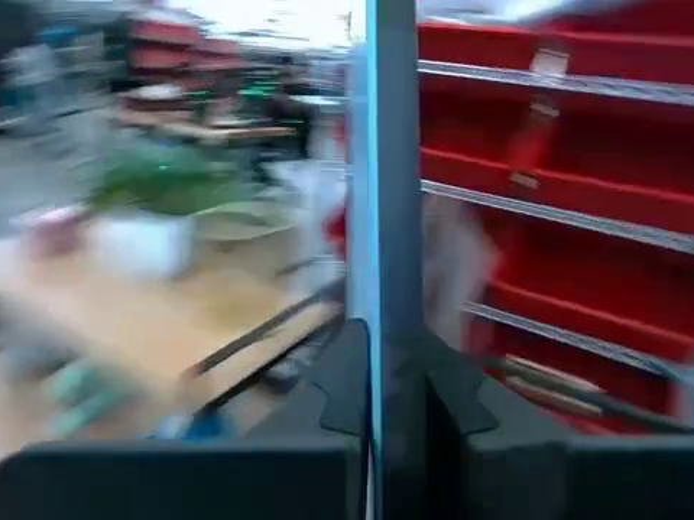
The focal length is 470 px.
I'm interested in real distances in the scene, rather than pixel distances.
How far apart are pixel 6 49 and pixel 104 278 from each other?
341.6 centimetres

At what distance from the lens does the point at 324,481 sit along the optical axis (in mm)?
34

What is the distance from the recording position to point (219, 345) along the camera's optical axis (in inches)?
15.79

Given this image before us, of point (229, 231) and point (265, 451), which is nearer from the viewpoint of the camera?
point (265, 451)

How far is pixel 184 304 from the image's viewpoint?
46.4cm

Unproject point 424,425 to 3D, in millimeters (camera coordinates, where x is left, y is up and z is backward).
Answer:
(-12, -25, -72)

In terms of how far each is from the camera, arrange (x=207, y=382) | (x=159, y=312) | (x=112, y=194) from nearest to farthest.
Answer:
(x=207, y=382) < (x=159, y=312) < (x=112, y=194)

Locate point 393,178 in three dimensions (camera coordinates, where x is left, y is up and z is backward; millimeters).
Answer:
(-7, 13, -74)

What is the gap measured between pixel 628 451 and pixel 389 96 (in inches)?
2.28

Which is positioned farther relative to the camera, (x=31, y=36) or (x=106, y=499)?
(x=31, y=36)

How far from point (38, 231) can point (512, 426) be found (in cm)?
60.1

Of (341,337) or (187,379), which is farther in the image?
(187,379)

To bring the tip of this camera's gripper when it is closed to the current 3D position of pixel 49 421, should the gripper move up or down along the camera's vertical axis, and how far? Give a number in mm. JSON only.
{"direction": "down", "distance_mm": 153}

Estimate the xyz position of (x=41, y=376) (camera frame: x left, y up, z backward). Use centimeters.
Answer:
(36.8, -14.0, -55.8)

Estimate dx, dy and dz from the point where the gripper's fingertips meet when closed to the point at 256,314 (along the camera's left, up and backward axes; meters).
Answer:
(0.098, -0.034, -0.348)

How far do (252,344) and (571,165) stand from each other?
45.95 inches

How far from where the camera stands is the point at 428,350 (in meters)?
0.081

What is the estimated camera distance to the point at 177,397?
338 mm

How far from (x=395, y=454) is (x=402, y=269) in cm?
2.8

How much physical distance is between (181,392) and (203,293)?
159 millimetres

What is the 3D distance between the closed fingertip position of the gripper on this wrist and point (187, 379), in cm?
29.0

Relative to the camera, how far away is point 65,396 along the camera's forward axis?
52.8 centimetres

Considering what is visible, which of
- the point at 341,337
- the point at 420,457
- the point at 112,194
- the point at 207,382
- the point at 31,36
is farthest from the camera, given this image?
the point at 31,36

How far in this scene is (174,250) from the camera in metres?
0.495

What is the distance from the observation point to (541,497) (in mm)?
42

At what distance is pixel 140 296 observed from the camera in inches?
18.43

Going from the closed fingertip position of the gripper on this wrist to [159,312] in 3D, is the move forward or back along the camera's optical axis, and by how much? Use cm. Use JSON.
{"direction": "forward", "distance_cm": 33.6}
